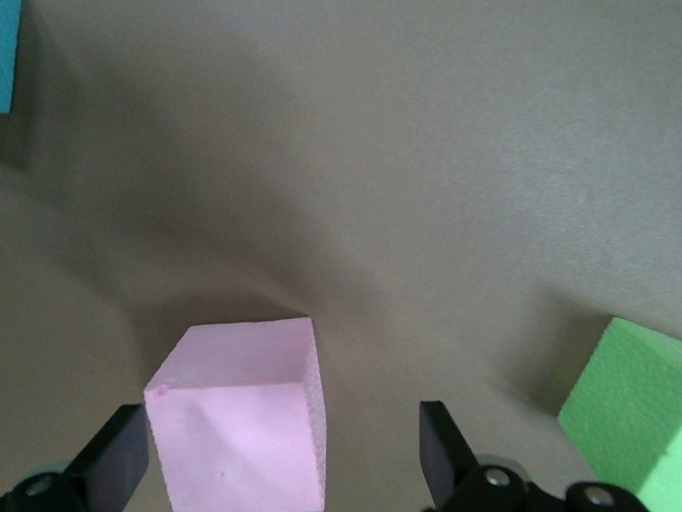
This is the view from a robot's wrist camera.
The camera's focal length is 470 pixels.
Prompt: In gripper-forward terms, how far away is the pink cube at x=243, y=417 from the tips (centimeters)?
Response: About 1.1 cm along the axis.

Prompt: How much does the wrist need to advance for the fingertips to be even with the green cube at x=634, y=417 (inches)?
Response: Something like 0.4 in.

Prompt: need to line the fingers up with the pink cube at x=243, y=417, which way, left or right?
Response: Left for the pink cube at x=243, y=417.

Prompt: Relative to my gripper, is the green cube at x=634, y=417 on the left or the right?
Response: Right, that's it.

